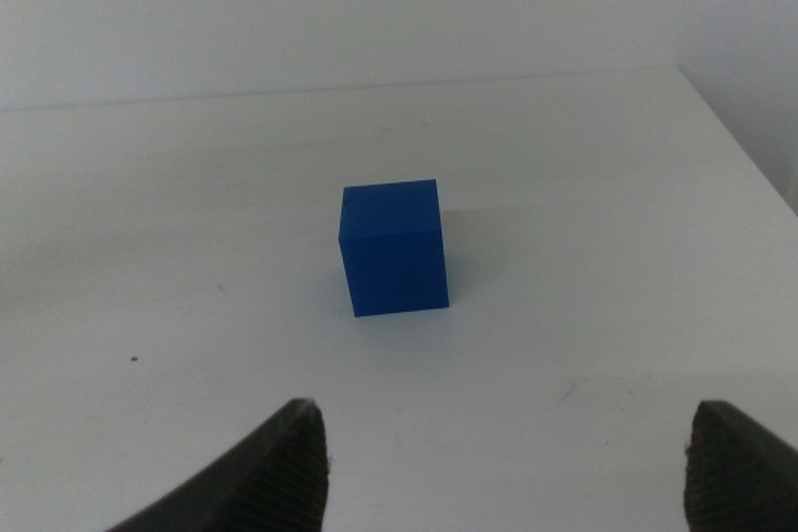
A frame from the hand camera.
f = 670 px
Q1. Give me the width of the blue cube at (393, 247), please. In cm, please. Round it.
A1. 5 cm

